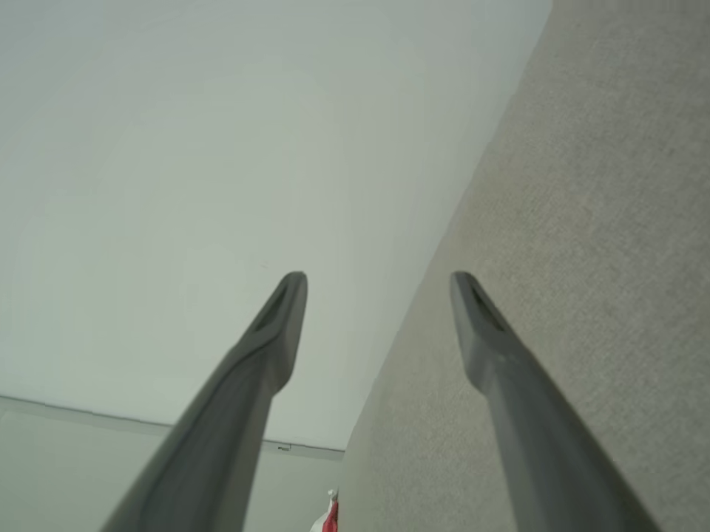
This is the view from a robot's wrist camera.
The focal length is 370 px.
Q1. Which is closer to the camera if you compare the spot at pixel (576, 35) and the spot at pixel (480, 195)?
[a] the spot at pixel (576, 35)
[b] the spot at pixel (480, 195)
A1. [a]

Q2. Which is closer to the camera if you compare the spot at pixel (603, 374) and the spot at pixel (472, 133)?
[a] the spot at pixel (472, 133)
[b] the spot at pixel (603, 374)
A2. [b]

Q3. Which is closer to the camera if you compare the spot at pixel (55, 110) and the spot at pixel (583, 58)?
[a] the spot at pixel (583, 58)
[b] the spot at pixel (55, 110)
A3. [a]

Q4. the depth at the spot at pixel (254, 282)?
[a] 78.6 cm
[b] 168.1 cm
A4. [a]

